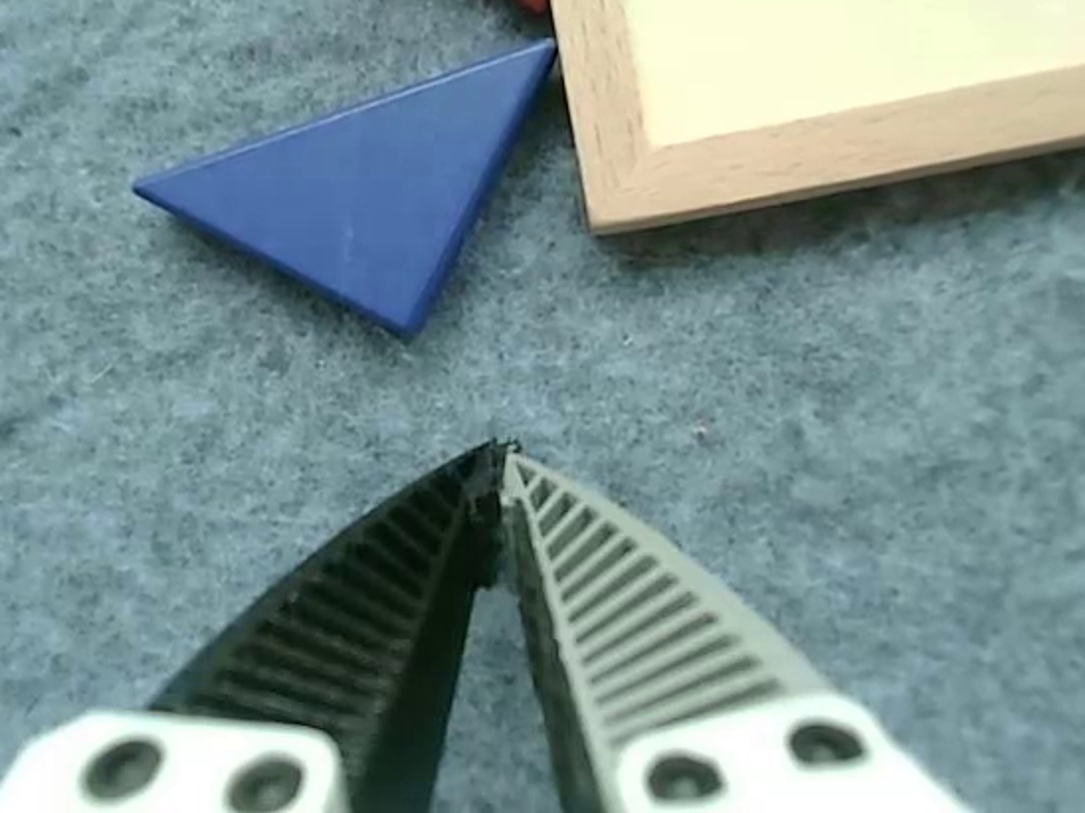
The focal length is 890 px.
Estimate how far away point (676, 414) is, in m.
0.132
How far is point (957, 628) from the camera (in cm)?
12.7
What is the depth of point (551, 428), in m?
0.134
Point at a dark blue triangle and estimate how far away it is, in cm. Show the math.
Pixel: (359, 200)
Opposite edges: (342, 112), (418, 328)
Span in the image = √((418 - 342)² + (328 - 112)²) = 229 px
Real span ≈ 3.3 cm
Distance from the camera = focal length · real span / span in the image = 890 · 3.3 / 229 = 12.8 cm
